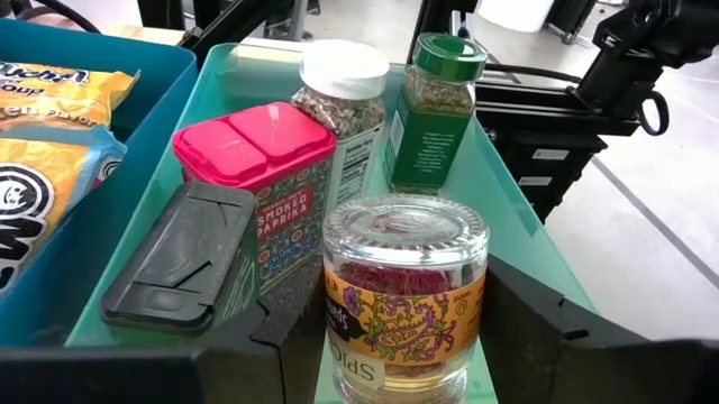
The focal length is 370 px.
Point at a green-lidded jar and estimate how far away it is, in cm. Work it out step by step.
Position in the image: (435, 102)
Edge pixels: (397, 106), (467, 124)
Span in the image = sqrt((467 - 397)^2 + (124 - 106)^2) = 72 px
Physical span: about 4.8 cm
Depth = focal length * physical span / span in the image = 370 * 4.8 / 72 = 24.7 cm
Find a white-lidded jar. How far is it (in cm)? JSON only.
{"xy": [343, 66], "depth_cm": 17.7}
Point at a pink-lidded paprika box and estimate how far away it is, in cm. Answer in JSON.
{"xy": [258, 150], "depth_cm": 15.7}
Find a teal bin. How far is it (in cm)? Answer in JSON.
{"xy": [41, 306], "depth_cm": 12.4}
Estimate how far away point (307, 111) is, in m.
0.190
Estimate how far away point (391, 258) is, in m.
0.080
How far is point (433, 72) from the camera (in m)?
0.218
